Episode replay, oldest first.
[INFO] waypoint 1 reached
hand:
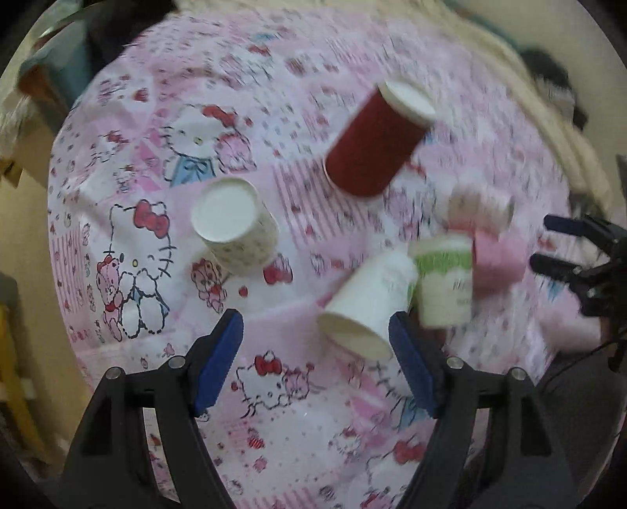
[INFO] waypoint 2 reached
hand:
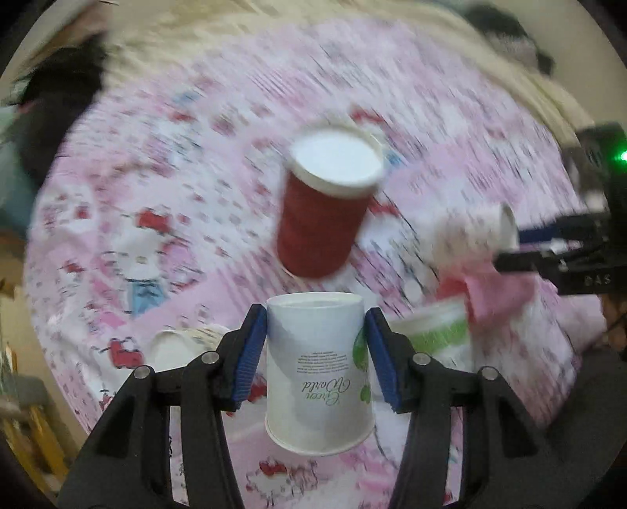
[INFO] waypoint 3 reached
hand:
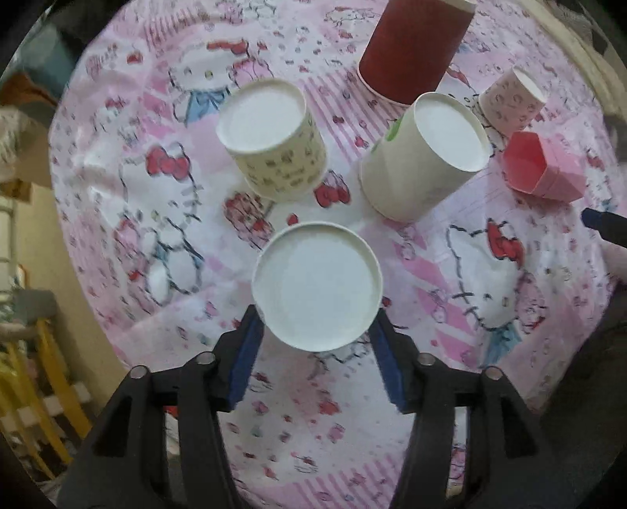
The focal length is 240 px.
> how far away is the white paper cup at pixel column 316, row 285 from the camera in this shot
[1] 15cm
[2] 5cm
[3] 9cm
3
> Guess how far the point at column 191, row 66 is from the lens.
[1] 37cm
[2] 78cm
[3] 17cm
3
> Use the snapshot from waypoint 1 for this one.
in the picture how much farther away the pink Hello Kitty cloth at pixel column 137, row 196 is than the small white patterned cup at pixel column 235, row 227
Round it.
4cm
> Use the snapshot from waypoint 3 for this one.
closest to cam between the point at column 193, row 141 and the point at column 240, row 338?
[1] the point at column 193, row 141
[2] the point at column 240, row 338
2
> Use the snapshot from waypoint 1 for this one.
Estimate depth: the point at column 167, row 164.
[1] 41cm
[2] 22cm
2
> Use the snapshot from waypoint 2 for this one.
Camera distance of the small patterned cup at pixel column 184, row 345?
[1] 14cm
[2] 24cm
1
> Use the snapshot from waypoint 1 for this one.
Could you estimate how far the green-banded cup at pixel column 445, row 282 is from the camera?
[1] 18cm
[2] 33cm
1
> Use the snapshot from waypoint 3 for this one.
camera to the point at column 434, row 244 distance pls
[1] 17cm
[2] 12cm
1
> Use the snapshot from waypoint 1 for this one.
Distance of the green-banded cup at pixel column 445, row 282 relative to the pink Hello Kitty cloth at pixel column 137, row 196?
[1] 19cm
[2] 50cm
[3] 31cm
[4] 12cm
3
